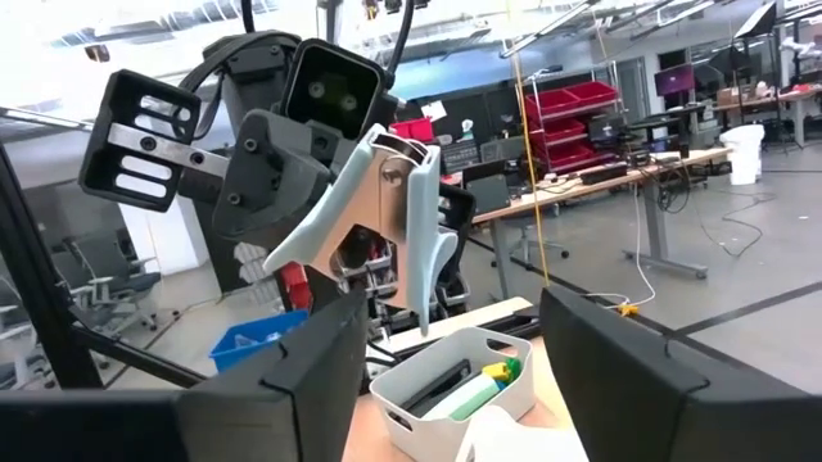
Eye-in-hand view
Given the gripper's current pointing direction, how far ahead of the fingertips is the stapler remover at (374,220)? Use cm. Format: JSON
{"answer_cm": 1.3}
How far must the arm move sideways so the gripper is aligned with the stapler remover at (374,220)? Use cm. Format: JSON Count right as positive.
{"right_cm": -2.1}
